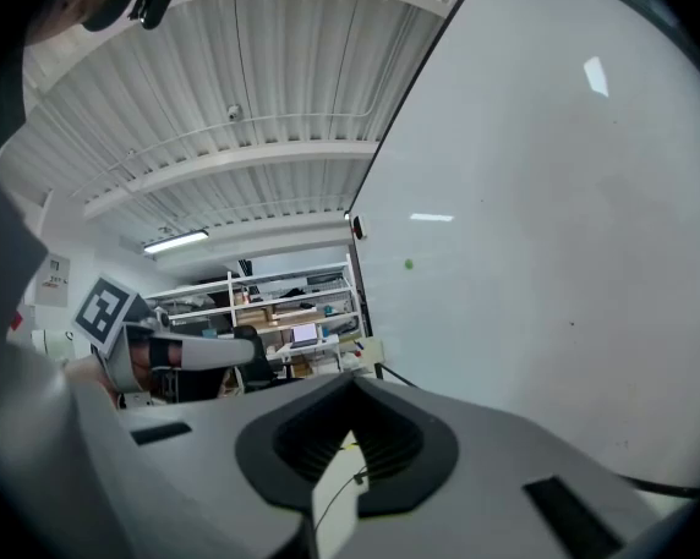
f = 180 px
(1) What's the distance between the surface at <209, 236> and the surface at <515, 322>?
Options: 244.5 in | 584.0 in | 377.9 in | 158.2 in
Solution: 158.2 in
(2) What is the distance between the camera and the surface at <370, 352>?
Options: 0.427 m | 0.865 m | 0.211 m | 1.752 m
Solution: 0.865 m
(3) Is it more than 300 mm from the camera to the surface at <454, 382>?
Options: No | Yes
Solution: Yes
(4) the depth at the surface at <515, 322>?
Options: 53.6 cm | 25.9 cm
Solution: 25.9 cm
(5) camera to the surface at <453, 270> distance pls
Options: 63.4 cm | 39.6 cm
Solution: 39.6 cm
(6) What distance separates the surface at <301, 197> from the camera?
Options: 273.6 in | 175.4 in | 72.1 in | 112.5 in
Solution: 112.5 in
